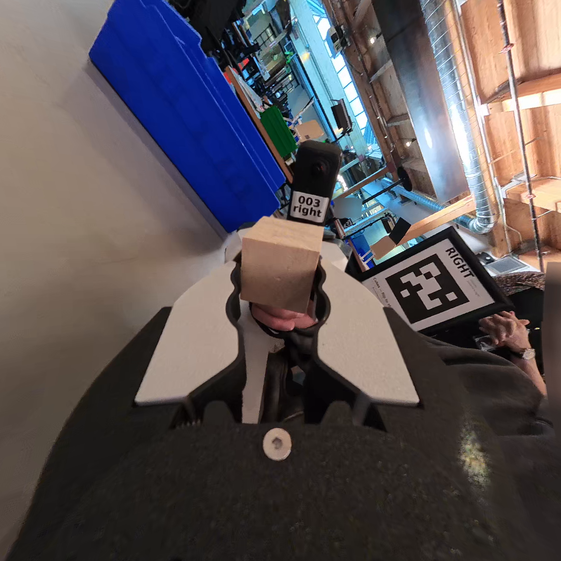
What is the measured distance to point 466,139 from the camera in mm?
3068

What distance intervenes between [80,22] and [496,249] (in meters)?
5.291

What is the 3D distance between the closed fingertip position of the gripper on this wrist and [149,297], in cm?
13.0

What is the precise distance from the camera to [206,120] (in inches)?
11.85

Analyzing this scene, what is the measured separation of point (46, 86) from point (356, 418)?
0.348 meters

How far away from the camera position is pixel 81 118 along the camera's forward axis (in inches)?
9.06

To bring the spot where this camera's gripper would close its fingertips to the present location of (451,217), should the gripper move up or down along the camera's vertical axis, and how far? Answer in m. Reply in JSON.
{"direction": "up", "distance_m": 1.007}

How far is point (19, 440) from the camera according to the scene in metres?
0.109

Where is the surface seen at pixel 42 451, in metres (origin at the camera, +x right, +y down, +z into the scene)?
(-0.115, 0.082, 0.113)

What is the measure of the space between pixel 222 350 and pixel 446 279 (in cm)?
73.6

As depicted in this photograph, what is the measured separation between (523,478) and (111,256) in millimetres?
465

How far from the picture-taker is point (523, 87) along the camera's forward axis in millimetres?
2654

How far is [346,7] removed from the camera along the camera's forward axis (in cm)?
472.8

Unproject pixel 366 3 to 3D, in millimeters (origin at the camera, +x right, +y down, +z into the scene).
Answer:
(1593, -5118, 4342)

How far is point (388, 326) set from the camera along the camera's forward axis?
8.3cm

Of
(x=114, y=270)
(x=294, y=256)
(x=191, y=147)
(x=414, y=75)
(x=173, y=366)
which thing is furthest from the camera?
(x=414, y=75)

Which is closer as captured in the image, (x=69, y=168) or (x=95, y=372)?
(x=95, y=372)

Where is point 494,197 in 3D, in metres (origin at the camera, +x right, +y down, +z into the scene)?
(3.073, -1.183, 3.375)

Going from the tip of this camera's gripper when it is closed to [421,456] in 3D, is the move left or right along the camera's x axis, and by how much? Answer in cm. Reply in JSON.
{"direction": "right", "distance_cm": 3.0}

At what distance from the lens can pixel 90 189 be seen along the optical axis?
0.666 ft

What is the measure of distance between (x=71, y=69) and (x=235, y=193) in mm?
207

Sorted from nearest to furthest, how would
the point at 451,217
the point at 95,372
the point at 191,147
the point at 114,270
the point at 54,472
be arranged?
1. the point at 54,472
2. the point at 95,372
3. the point at 114,270
4. the point at 191,147
5. the point at 451,217

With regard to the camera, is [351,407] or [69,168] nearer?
[351,407]

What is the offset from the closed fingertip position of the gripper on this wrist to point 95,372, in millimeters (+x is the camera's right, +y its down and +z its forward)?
(-114, 67, 3)

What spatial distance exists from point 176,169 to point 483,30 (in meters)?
4.485

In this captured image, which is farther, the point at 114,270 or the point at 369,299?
the point at 114,270

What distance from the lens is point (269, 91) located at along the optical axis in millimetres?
3239
